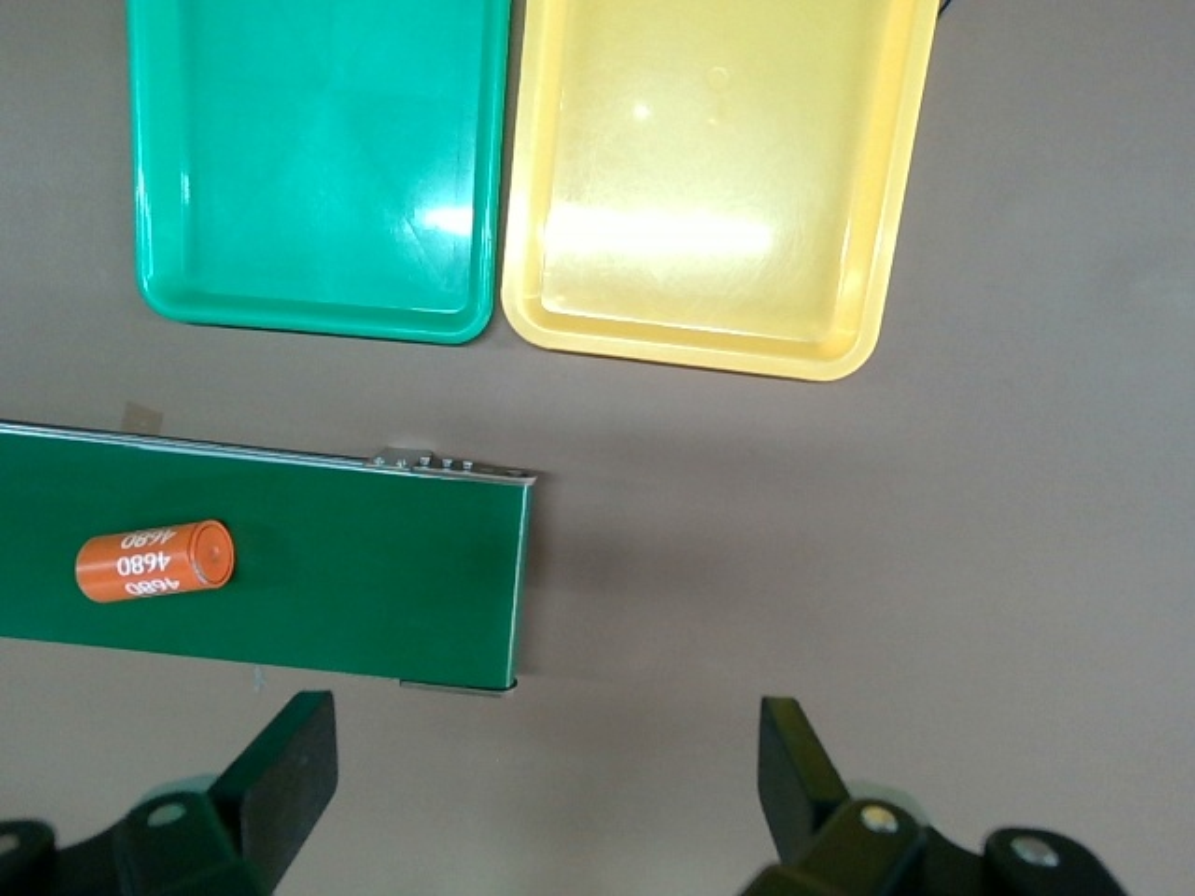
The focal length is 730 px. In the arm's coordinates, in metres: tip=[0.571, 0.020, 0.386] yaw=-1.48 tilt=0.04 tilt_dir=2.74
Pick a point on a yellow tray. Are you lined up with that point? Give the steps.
Yellow tray: pixel (716, 148)
Spot straight below the gripper: (593, 451)
Gap right in the picture ≈ 0.090 m
Gap up in the picture ≈ 0.217 m
Picture right, in the arm's axes = (cos(yaw), sin(yaw)) = (cos(-1.48), sin(-1.48)) = (0.091, -0.996)
Picture up, in the arm's axes = (-sin(yaw), cos(yaw)) = (0.996, 0.091)
Move = gap right × picture right + gap up × picture up = 0.090 × (0.091, -0.996) + 0.217 × (0.996, 0.091) = (0.224, -0.070) m
Goal = tip + move = (0.571, 0.020) + (0.224, -0.070) = (0.795, -0.050) m
Length of the move = √(0.224² + (-0.070)²) = 0.235 m
Lined up (within 0.02 m)? 0.235 ≥ 0.02, so no
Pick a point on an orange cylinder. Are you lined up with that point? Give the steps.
Orange cylinder: pixel (168, 559)
Spot straight below the gripper: (593, 451)
Gap right in the picture ≈ -0.273 m
Gap up in the picture ≈ -0.052 m
Picture right, in the arm's axes = (cos(yaw), sin(yaw)) = (cos(-1.48), sin(-1.48)) = (0.091, -0.996)
Picture up, in the arm's axes = (-sin(yaw), cos(yaw)) = (0.996, 0.091)
Move = gap right × picture right + gap up × picture up = -0.273 × (0.091, -0.996) + (-0.052) × (0.996, 0.091) = (-0.077, 0.267) m
Goal = tip + move = (0.571, 0.020) + (-0.077, 0.267) = (0.494, 0.287) m
Length of the move = √((-0.077)² + 0.267²) = 0.278 m
Lined up (within 0.02 m)? 0.278 ≥ 0.02, so no
